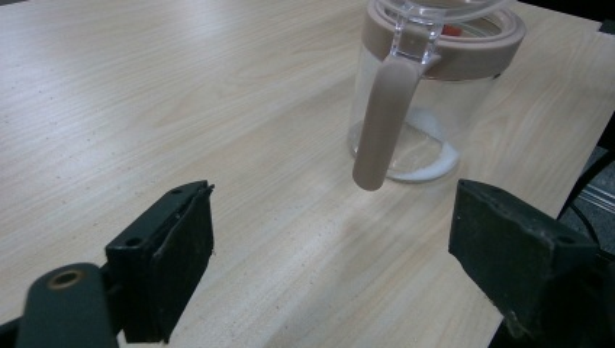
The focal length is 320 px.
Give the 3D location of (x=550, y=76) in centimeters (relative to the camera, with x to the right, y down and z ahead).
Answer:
(24.0, -9.7, 30.9)

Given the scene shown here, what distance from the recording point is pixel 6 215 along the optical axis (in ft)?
0.577

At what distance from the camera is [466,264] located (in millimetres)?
88

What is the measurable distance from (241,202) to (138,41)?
0.247 m

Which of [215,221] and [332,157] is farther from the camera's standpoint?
[332,157]

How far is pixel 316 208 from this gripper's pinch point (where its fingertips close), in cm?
7.6

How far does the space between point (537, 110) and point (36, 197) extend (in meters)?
0.372

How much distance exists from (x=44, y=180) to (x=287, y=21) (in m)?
0.296

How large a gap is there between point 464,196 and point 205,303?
12.3 cm

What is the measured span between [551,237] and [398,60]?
0.091 meters

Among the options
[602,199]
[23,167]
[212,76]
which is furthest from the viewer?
[602,199]

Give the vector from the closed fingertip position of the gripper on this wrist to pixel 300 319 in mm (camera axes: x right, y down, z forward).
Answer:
(-13, 60, 31)

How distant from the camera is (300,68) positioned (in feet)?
0.982

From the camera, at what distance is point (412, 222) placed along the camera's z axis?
7.26 inches

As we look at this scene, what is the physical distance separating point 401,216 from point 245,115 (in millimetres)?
140

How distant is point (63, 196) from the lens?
18.6 centimetres

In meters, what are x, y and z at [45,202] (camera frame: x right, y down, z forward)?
(-0.154, 0.016, 0.183)

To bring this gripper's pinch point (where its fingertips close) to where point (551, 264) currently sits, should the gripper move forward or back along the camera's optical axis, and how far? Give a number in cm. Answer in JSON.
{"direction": "back", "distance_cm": 5.3}

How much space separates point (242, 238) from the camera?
17.2 cm

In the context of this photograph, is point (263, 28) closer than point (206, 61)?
No

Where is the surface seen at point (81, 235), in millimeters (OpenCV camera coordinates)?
(-122, 33, 169)

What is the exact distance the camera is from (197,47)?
0.321m

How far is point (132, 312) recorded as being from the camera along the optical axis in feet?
0.214

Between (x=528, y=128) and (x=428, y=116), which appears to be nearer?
(x=428, y=116)

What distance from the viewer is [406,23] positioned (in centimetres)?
12.7

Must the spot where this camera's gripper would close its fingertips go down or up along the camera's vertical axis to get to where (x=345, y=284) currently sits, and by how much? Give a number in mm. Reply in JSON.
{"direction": "down", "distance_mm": 48}

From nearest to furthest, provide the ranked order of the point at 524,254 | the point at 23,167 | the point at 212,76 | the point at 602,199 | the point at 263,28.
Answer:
the point at 524,254 → the point at 23,167 → the point at 212,76 → the point at 263,28 → the point at 602,199
